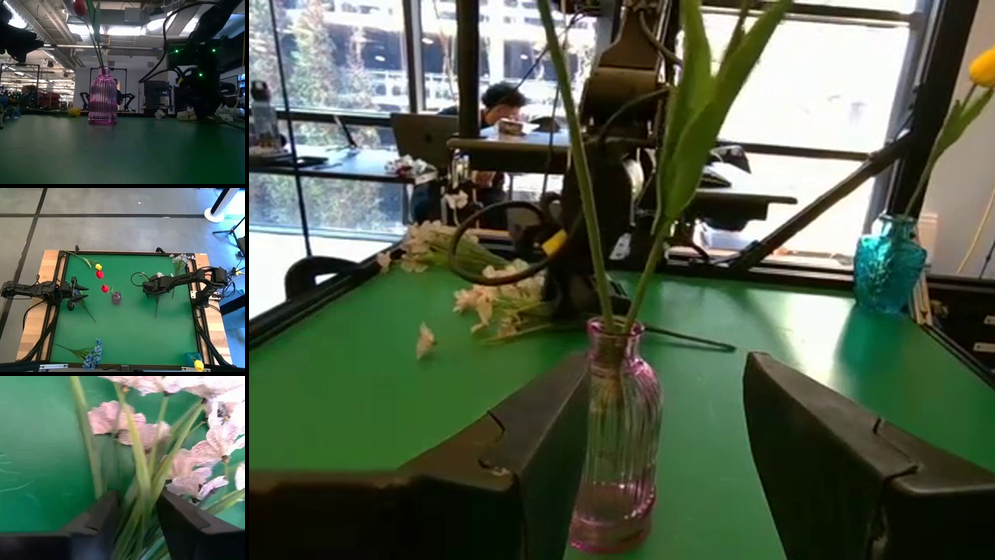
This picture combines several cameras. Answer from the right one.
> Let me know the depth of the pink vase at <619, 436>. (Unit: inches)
Seen from the camera, the pink vase at <619, 436> lies at a depth of 9.4 in.
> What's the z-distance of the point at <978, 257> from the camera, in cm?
The camera is separated from the point at <978, 257> by 329.7 cm.
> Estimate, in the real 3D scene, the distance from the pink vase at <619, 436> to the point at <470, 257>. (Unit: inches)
Going straight from the pink vase at <619, 436> to the point at <470, 257> covers 22.4 in.
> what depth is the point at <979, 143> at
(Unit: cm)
The range from the camera to the point at <979, 143> is 310.3 cm.
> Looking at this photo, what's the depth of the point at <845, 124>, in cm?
In this image, the depth of the point at <845, 124> is roughly 297.8 cm.
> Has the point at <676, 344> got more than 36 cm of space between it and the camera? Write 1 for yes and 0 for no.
1
